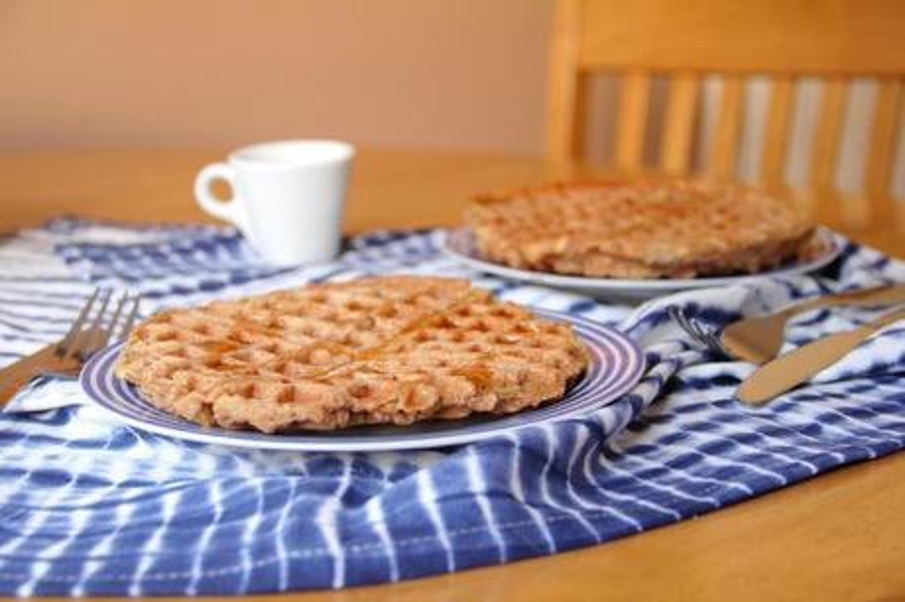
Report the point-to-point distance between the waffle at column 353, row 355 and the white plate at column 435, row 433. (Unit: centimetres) 8.2 centimetres.
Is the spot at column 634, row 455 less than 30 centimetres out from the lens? No.
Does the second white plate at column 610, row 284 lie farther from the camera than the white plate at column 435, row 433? Yes.
